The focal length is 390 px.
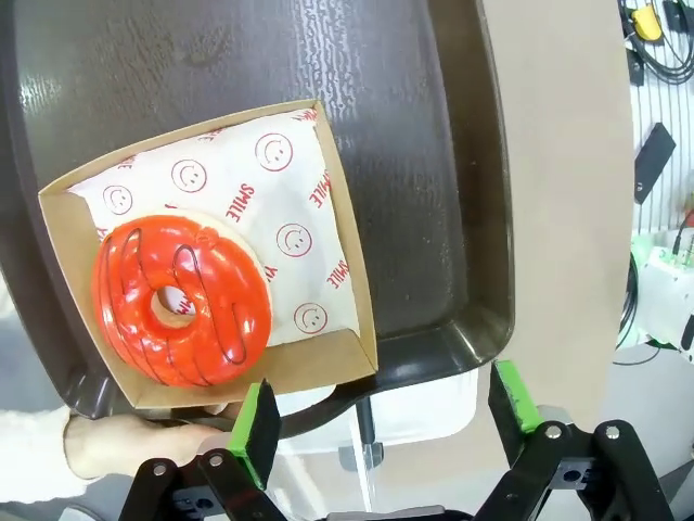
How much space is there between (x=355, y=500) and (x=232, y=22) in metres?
0.645

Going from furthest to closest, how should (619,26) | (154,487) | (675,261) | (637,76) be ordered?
(675,261), (637,76), (619,26), (154,487)

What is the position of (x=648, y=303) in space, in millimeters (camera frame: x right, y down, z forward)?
(541, 66, 553)

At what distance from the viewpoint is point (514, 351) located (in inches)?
18.86

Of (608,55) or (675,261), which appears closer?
(608,55)

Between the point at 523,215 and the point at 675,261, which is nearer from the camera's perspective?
the point at 523,215

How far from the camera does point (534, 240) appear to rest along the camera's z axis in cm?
43.0

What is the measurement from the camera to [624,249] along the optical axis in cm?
43.6

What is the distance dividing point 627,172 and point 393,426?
45.7 cm

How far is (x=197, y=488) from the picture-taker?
9.2 centimetres

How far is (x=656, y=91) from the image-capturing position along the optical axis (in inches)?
19.41

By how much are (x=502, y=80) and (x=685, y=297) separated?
48.7cm

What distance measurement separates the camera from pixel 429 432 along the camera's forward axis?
48.7 cm

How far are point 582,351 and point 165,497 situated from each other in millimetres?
562

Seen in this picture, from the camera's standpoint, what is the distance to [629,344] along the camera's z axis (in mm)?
641

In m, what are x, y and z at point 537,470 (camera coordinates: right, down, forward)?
(0.047, 0.051, 0.080)

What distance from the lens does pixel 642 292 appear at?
569mm
